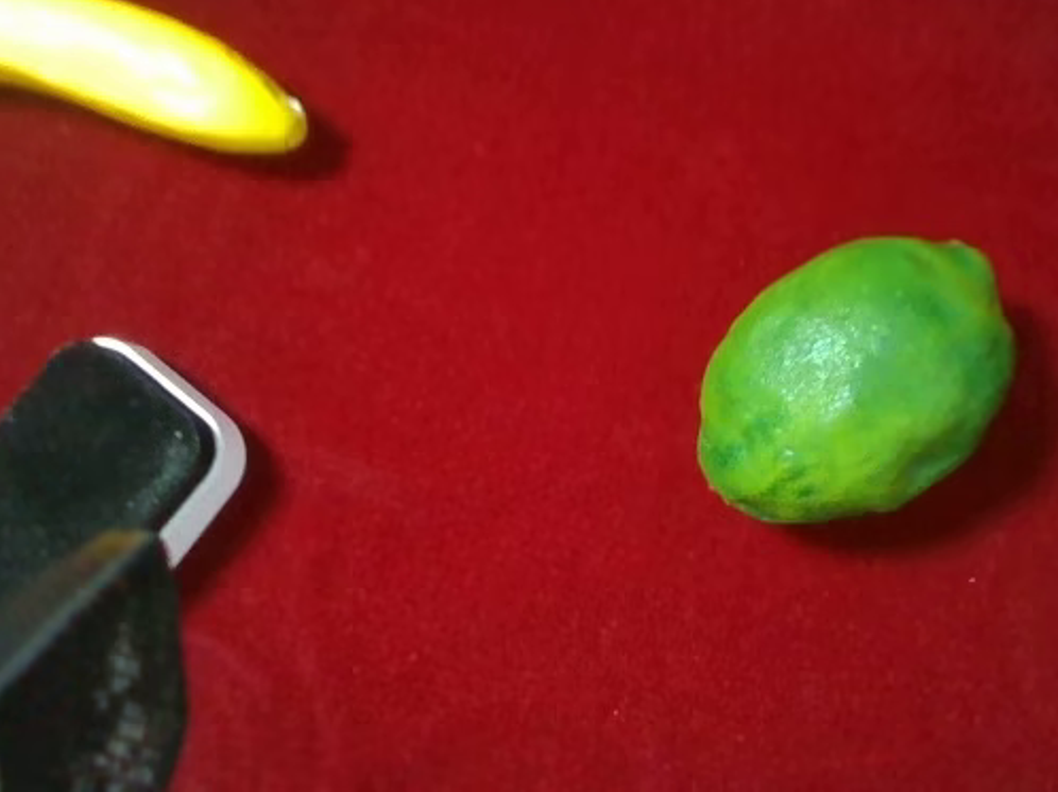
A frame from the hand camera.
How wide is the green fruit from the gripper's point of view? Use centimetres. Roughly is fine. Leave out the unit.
7
